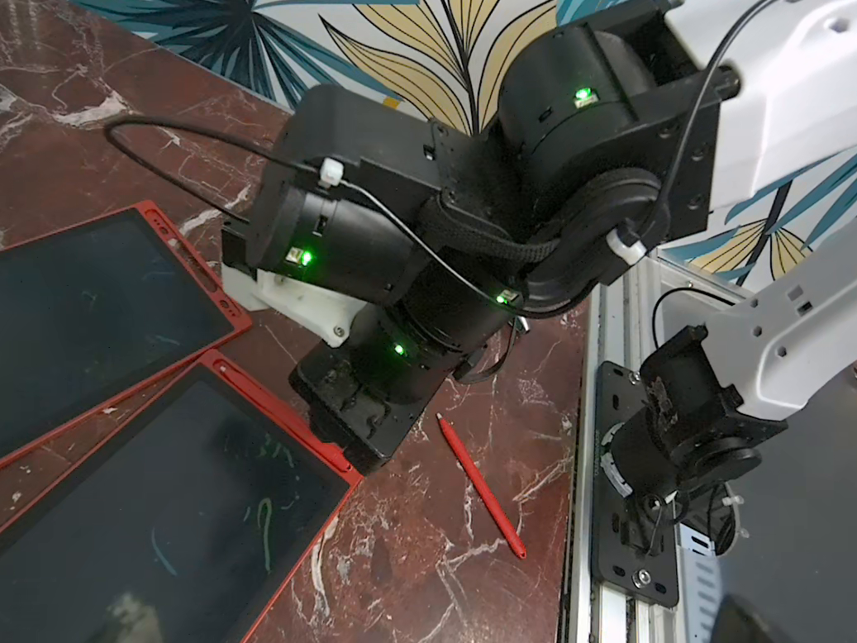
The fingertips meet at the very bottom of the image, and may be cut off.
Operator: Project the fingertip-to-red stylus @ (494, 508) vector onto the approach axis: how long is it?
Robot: around 9.8 inches
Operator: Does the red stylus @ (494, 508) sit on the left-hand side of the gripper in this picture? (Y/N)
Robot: N
